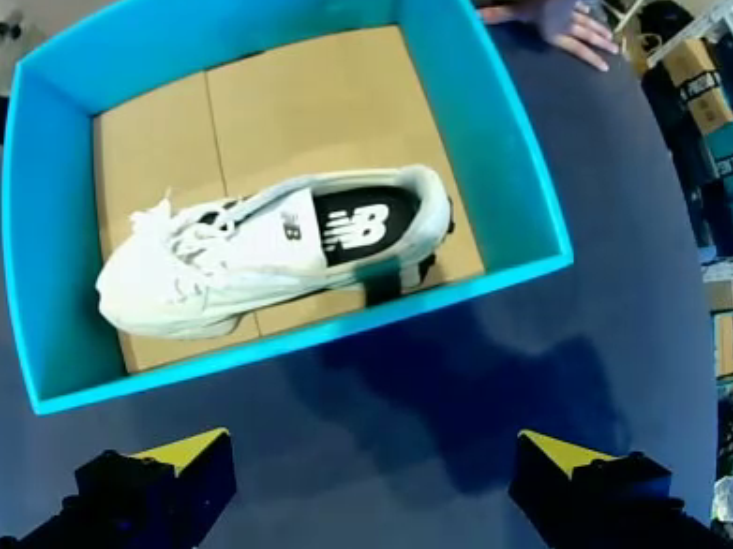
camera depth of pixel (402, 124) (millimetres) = 361
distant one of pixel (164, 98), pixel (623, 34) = pixel (623, 34)
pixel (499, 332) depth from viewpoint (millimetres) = 353
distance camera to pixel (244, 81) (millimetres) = 354
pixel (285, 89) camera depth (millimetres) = 357
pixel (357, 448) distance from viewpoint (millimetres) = 335
